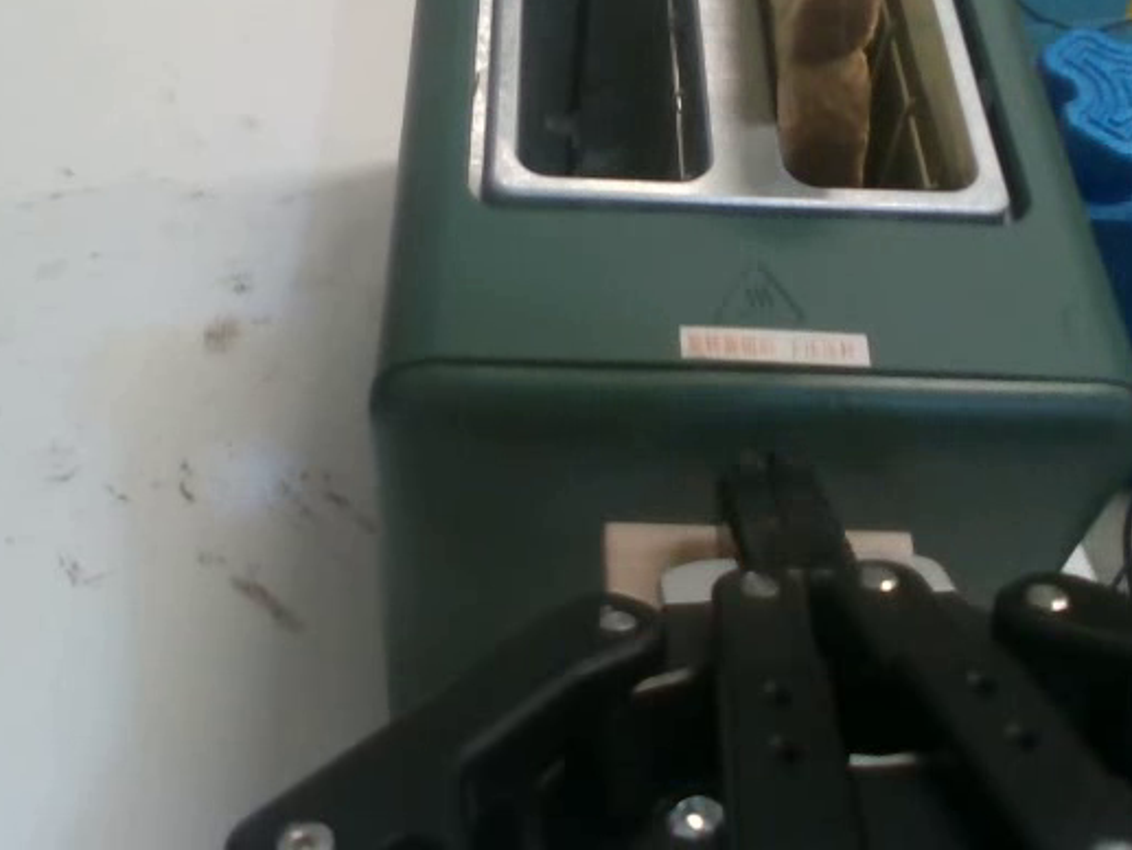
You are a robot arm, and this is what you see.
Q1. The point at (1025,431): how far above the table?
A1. It's 14.9 cm up.

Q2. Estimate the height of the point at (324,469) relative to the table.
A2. It's 0.0 cm up.

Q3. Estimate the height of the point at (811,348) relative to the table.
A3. Its height is 15.7 cm.

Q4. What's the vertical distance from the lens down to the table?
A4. The camera is at 31.9 cm.

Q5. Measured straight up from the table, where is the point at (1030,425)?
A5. It's 15.0 cm up.

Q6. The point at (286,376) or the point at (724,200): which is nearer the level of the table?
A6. It's the point at (286,376).

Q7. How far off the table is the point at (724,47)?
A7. Its height is 15.6 cm.

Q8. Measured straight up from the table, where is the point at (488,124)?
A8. Its height is 15.6 cm.

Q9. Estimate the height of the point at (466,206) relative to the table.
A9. Its height is 15.6 cm.

